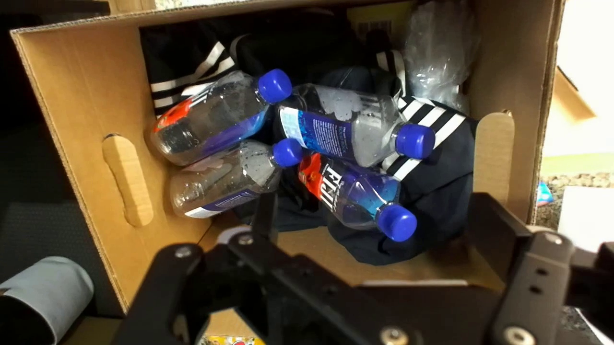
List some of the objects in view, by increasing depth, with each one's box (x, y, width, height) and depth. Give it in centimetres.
- plastic water bottle: [276, 84, 159, 83], 32.2 cm
- cardboard box: [12, 0, 551, 335], 33.8 cm
- plastic water bottle: [299, 153, 118, 89], 34.3 cm
- plastic water bottle: [151, 69, 141, 97], 35.9 cm
- clear plastic bag: [403, 0, 77, 114], 36.5 cm
- plastic water bottle: [170, 139, 133, 79], 40.4 cm
- white paper sheet: [558, 186, 56, 66], 42.6 cm

